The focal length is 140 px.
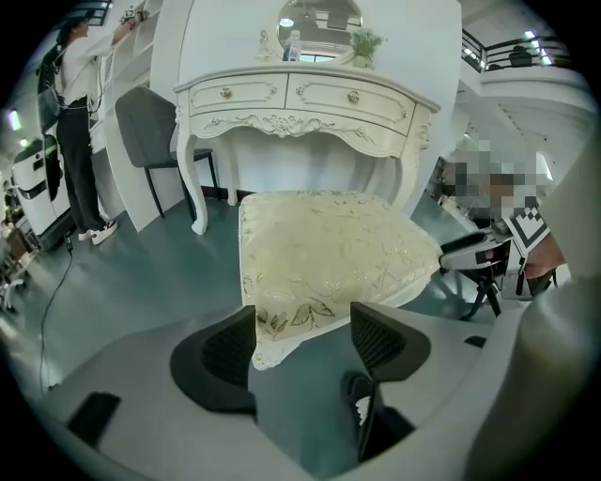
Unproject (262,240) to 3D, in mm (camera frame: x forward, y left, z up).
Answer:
(122, 35, -2)

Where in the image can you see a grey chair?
(151, 132)

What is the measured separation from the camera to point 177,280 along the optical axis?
509 millimetres

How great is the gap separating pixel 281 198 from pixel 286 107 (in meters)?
0.41

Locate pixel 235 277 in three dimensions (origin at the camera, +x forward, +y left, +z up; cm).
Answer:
(58.5, 29.9, -17.7)

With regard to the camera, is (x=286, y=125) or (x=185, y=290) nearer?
(x=286, y=125)

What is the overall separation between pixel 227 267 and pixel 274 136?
78.9cm

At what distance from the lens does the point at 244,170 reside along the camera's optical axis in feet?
2.97

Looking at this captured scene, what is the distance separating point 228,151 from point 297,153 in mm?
434

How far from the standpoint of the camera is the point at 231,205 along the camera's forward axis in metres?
1.00

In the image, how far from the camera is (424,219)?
149.8cm

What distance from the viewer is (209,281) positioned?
54.5cm

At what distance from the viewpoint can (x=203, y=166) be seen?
0.88 metres

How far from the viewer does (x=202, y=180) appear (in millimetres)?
966

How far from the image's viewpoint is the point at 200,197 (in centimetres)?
62.2

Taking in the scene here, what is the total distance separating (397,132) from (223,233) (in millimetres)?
926

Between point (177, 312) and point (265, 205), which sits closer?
point (265, 205)

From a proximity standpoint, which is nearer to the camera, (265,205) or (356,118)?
(265,205)

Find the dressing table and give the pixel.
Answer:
(310, 99)

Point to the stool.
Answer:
(329, 255)
